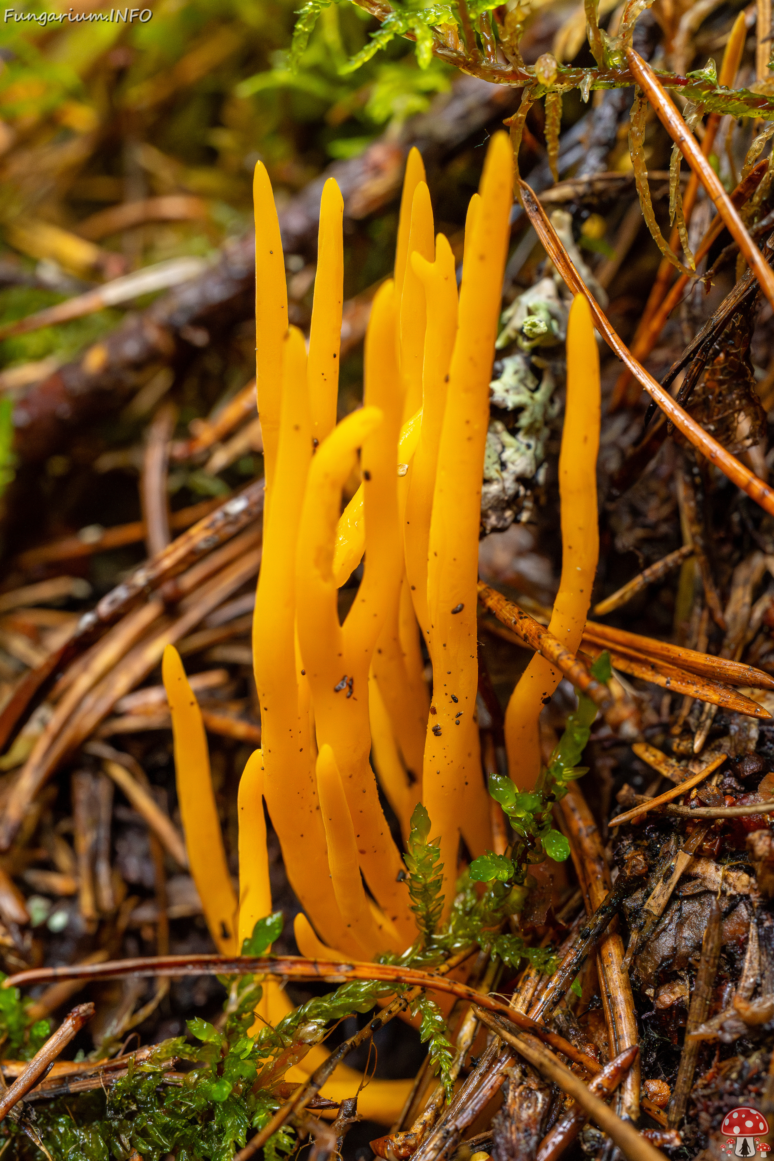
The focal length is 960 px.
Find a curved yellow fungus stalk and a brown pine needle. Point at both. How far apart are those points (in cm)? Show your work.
Curved yellow fungus stalk: pixel (457, 528), depth: about 6.9 cm
Brown pine needle: pixel (544, 645), depth: about 7.6 cm
Gap across the image: about 1.2 cm
Depth gap = 7.6 - 6.9 = 0.7 cm
Distance = sqrt(gap across the image^2 + depth gap^2) = sqrt(1.2^2 + 0.7^2) = 1.4 cm
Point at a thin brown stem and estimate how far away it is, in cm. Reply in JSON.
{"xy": [696, 1013], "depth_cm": 6.9}
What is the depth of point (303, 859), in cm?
8.0
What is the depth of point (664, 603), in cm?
10.2
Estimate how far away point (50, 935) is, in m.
0.10
